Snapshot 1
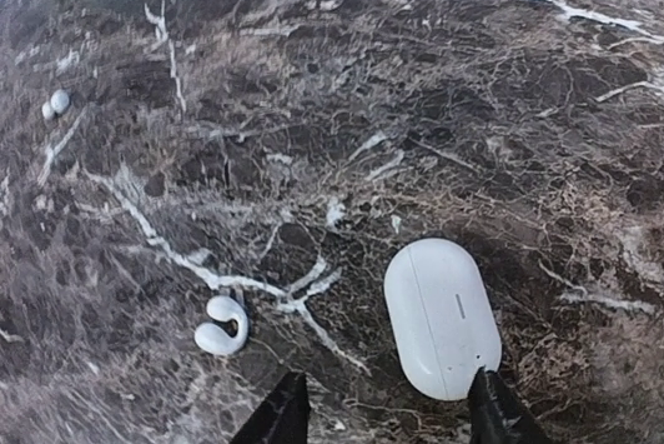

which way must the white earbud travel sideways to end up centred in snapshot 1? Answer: right
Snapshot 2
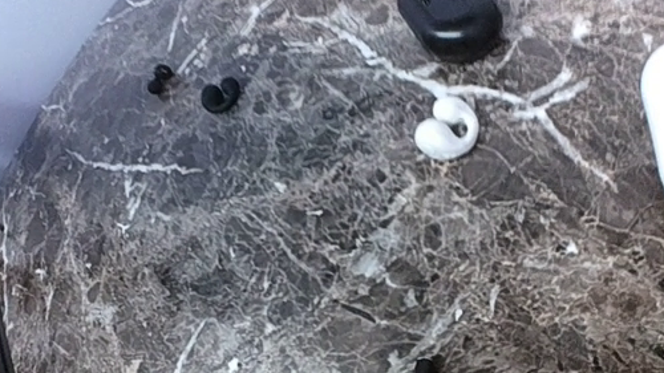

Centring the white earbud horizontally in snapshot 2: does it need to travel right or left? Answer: left
